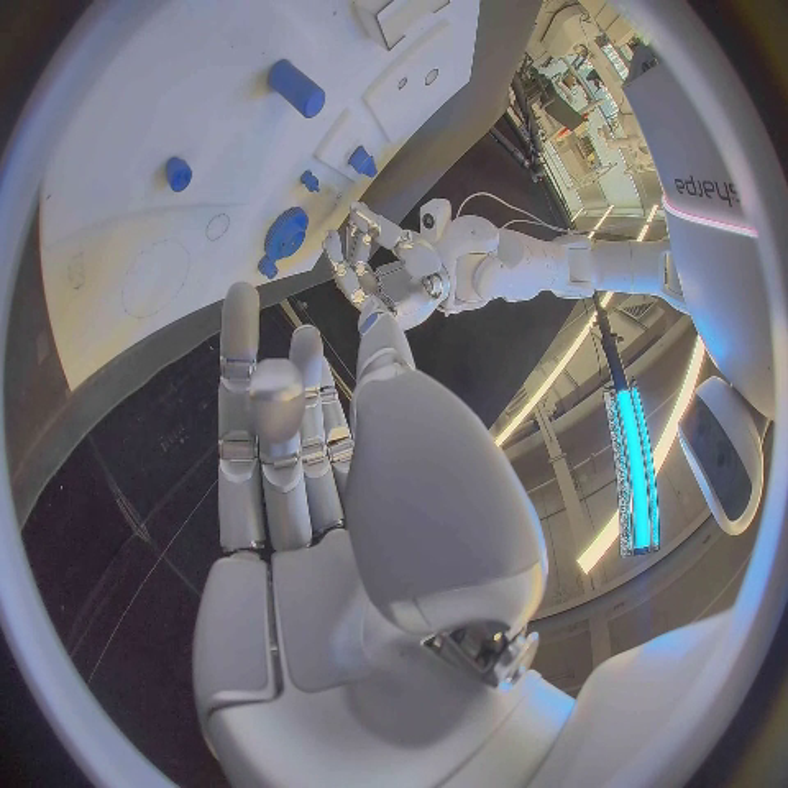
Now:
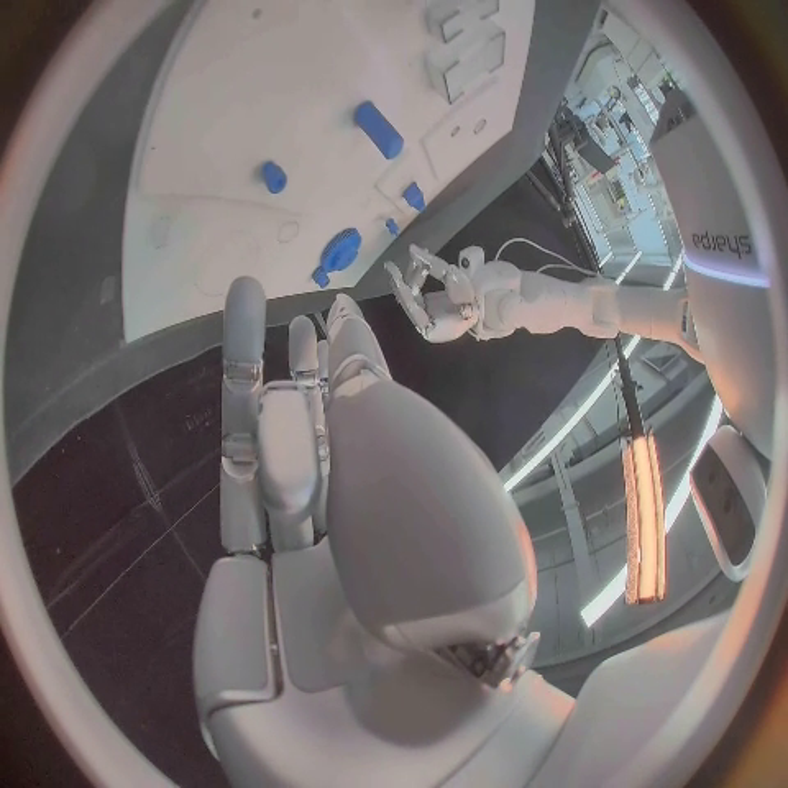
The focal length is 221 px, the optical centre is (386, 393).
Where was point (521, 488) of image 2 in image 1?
[508, 445]
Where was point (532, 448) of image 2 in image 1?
[516, 406]
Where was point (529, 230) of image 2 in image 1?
[496, 188]
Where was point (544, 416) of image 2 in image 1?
[524, 374]
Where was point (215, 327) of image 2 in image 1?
[160, 346]
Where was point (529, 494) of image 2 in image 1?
[516, 451]
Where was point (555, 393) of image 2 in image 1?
[534, 350]
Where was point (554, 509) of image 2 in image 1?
[541, 462]
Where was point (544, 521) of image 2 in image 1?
[533, 474]
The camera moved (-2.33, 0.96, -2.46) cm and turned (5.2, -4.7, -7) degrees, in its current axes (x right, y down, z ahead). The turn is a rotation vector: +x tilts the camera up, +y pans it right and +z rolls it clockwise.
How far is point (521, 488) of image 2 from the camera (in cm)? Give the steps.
In image 1: (508, 445)
Lens distortion: too large to triangulate
Depth: about 257.5 cm
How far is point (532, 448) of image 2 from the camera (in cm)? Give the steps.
In image 1: (516, 406)
Lens distortion: too large to triangulate
Depth: about 279.0 cm
